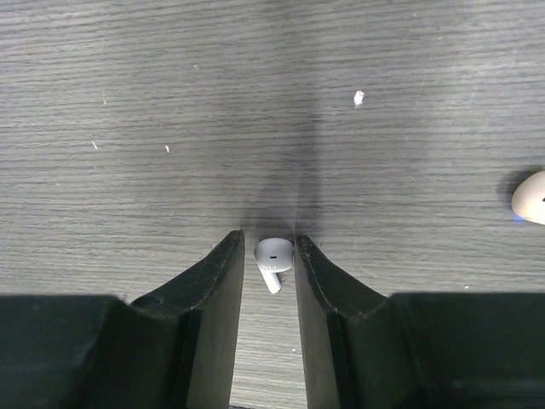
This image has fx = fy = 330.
### Does the gap between the lens and the point at [363, 150] exceed 20 cm?
A) No
B) Yes
A

### Now find how far the point at [233, 94] is from the point at [363, 150].
A) 5.3 cm
B) 9.9 cm
A

### Say whether the point at [37, 84] sits closer to the lens than the point at [203, 19] does.
A) No
B) Yes
A

### Let me check the distance from the point at [82, 82] to the point at [37, 84].
2.1 cm

### Find the distance between the point at [203, 19] and the point at [354, 84].
A) 3.3 cm
B) 5.8 cm
B

